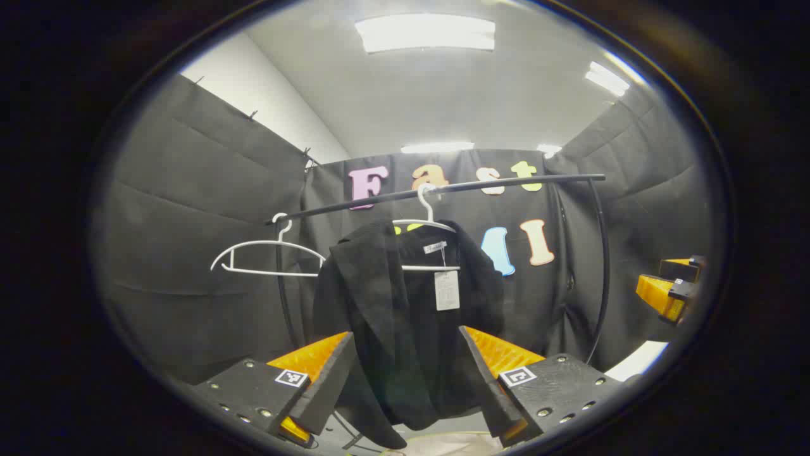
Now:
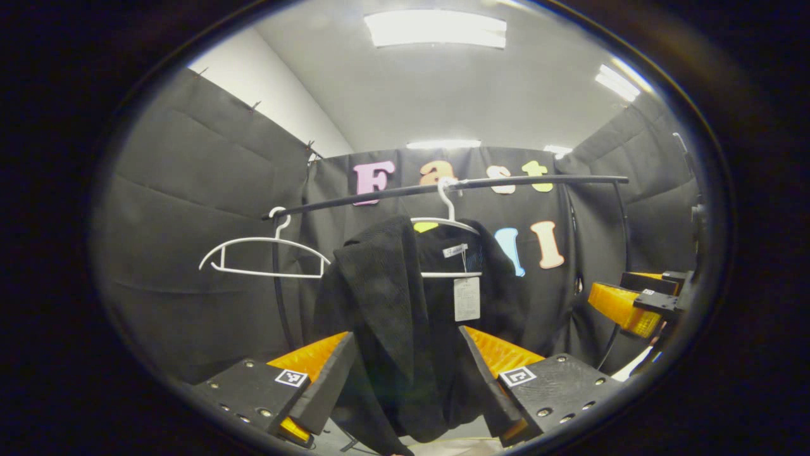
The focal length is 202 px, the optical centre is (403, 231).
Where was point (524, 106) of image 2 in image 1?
[515, 107]
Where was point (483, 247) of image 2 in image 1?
[460, 244]
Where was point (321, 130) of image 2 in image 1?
[317, 137]
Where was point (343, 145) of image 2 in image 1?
[340, 151]
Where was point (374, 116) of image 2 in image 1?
[368, 122]
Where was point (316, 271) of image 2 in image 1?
[315, 271]
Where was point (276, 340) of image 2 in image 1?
[280, 340]
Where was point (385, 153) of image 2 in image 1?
[378, 158]
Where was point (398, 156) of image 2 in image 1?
[391, 161]
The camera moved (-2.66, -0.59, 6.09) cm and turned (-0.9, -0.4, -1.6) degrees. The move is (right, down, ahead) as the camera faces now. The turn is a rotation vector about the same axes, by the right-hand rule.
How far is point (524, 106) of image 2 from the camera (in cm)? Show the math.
Match in image 1: (515, 107)
Lens distortion: too large to triangulate
Depth by eye ≈ 163.3 cm
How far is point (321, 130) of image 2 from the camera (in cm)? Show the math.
Match in image 1: (317, 137)
Lens distortion: too large to triangulate
Depth by eye ≈ 194.3 cm
